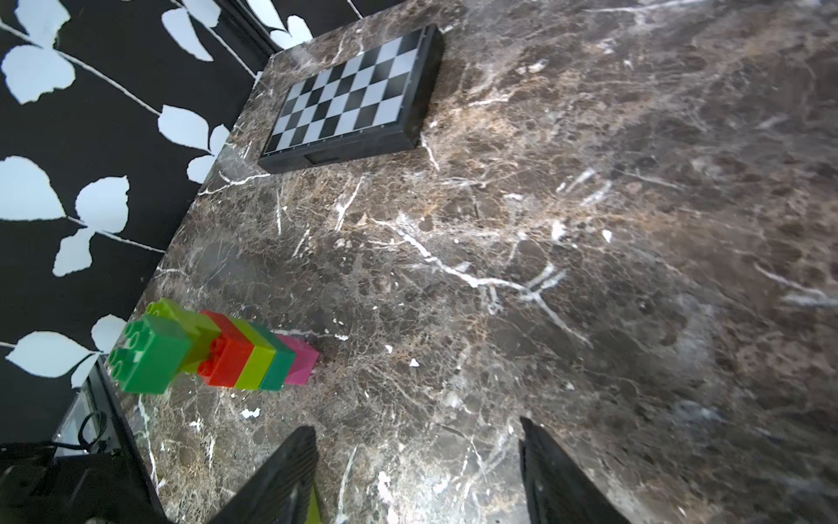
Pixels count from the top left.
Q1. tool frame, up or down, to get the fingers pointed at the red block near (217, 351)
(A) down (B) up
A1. (A) down

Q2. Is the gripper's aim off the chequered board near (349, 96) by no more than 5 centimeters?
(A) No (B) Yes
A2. (A) No

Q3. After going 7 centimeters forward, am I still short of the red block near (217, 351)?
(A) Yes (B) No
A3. (A) Yes

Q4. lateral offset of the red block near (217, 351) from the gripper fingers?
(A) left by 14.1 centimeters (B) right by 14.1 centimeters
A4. (A) left by 14.1 centimeters

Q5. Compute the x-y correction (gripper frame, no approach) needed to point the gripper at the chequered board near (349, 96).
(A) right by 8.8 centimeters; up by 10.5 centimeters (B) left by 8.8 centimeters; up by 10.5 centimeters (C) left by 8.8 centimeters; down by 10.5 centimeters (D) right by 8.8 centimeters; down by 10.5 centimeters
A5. (B) left by 8.8 centimeters; up by 10.5 centimeters

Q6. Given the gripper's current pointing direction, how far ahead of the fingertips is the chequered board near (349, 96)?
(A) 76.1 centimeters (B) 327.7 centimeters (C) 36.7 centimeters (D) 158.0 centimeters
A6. (C) 36.7 centimeters

